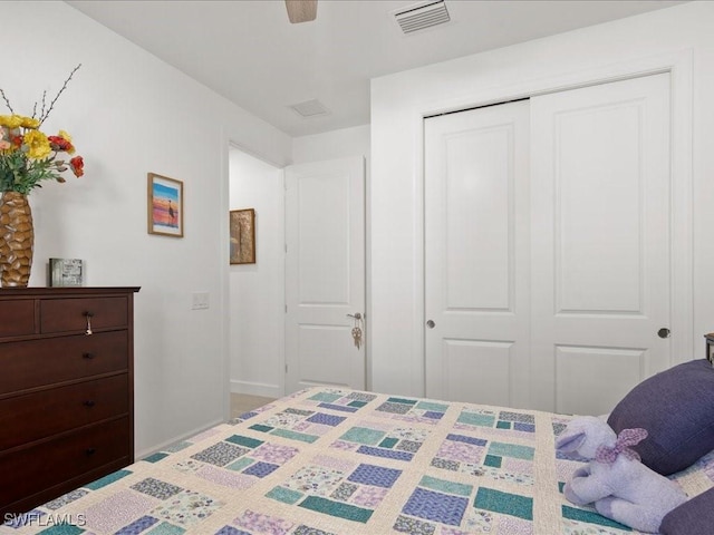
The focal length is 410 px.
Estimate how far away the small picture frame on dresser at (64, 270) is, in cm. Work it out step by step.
Edges: (47, 272), (85, 272)
Physical size ~ 19.1 cm
Apparent size = 85 - 47 = 38 px
Distance from the camera = focal length * physical size / apparent size = 410 * 19.1 / 38 = 206.1 cm
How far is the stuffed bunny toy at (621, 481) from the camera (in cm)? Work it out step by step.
Edges: (555, 441), (687, 498)
Physical size ~ 32.3 cm
Apparent size = sqrt((687 - 555)**2 + (498 - 441)**2) = 144 px
Distance from the camera = focal length * physical size / apparent size = 410 * 32.3 / 144 = 92.0 cm
